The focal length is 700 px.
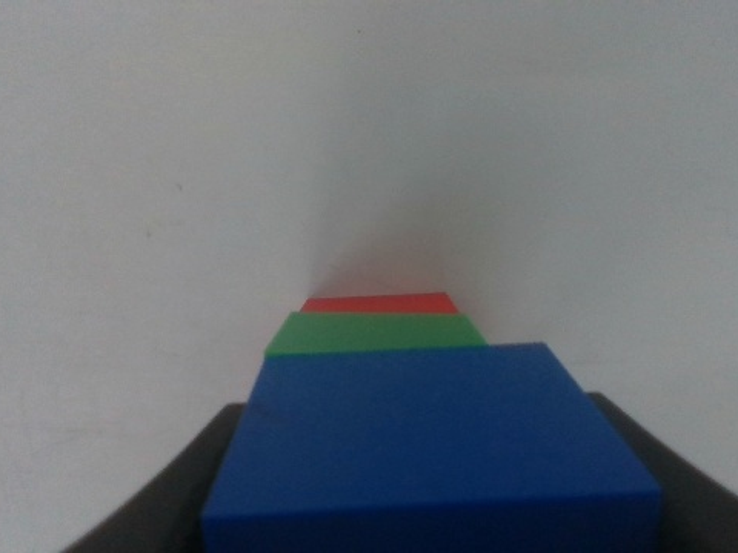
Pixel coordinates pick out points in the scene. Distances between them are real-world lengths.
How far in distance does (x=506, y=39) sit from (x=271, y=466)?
19.2 cm

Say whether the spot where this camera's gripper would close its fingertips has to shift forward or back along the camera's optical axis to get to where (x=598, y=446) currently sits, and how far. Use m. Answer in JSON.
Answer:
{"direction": "back", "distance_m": 0.020}

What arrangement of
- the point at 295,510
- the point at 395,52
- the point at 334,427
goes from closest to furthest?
the point at 295,510
the point at 334,427
the point at 395,52

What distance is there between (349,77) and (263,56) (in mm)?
30

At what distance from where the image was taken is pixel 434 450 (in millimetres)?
119

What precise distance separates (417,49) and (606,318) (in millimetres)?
119

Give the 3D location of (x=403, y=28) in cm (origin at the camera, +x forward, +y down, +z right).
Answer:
(24.5, -8.7, 1.2)

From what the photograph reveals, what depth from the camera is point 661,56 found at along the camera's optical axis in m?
0.248

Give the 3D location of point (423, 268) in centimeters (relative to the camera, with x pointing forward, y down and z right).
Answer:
(25.3, -0.3, 2.0)

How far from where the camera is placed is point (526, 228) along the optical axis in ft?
0.826

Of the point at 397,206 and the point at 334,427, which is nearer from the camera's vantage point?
the point at 334,427

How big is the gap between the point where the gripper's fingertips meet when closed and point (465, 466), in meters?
0.008

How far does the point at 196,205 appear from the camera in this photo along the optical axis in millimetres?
246

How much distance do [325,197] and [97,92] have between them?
84mm

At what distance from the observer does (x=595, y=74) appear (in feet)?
0.814

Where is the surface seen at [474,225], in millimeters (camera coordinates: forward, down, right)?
(252, -19, 38)

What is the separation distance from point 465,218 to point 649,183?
0.069 meters

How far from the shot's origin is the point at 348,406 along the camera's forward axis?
0.439ft

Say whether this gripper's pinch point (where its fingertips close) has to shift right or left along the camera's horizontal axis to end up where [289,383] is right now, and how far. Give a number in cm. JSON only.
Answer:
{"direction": "left", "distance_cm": 2.6}

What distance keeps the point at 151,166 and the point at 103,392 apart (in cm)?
8.2

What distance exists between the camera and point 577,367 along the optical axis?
0.256 m

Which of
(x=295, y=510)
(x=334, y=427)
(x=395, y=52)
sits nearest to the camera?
(x=295, y=510)

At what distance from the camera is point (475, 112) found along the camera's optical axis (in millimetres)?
249

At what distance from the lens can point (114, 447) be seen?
257mm

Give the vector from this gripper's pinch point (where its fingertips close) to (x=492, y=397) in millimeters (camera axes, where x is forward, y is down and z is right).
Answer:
(24, -6, 16)

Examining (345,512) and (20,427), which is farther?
(20,427)

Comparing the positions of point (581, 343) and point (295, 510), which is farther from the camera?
point (581, 343)
